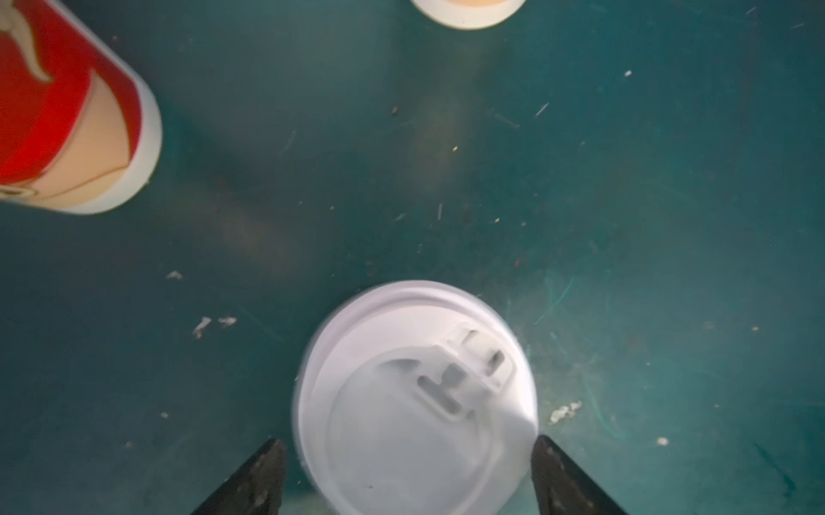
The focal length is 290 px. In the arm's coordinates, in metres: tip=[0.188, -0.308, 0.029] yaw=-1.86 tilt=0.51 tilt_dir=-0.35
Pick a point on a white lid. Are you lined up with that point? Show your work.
White lid: pixel (465, 20)
Spot straight below the gripper: (405, 414)
Gap right in the image: about 0.023 m
Gap up in the image: about 0.144 m
Image right, in the arm's axes = (cos(yaw), sin(yaw)) = (cos(-1.86), sin(-1.86)) = (-0.285, -0.958)
Image up, in the arm's axes = (-sin(yaw), cos(yaw)) = (0.958, -0.285)
Move = gap right * image right + gap up * image up = 0.023 * (-0.285, -0.958) + 0.144 * (0.958, -0.285) = (0.131, -0.063) m
Goal = tip + move = (0.188, -0.308) + (0.131, -0.063) = (0.319, -0.371) m
Length of the move = sqrt(0.131^2 + (-0.063)^2) = 0.145 m
Lined up (within 0.02 m)? 0.145 >= 0.02, so no
